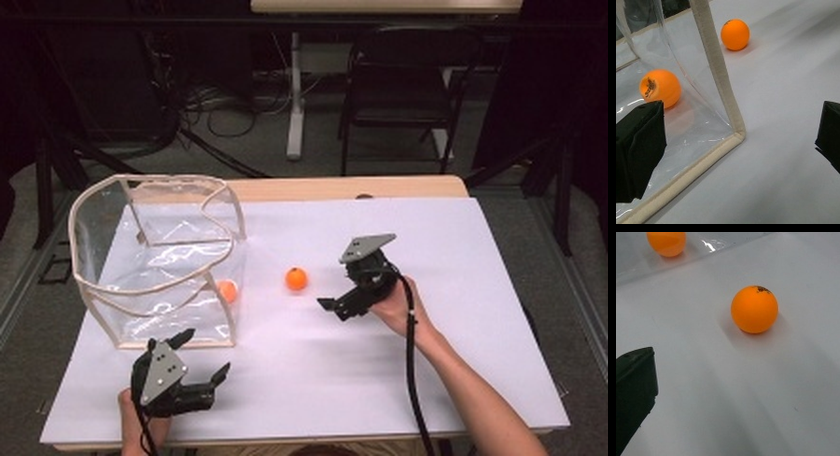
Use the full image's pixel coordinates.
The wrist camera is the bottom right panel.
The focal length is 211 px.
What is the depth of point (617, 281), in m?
0.218
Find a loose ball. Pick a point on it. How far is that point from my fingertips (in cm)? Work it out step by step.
Where the fingertips would meet: pixel (756, 354), depth ≈ 11.2 cm
Loose ball: pixel (754, 309), depth ≈ 16.2 cm
Forward = object depth - fingertip depth = 16.2 - 11.2 = 5.0 cm
Right of the fingertips ≈ 0.2 cm
Down from the fingertips ≈ -3.1 cm
Straight-line distance = √(forward² + right² + down²) = √(5.0² + 0.2² + (-3.1)²) = 5.9 cm
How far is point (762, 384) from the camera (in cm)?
16.3
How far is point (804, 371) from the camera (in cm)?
17.0
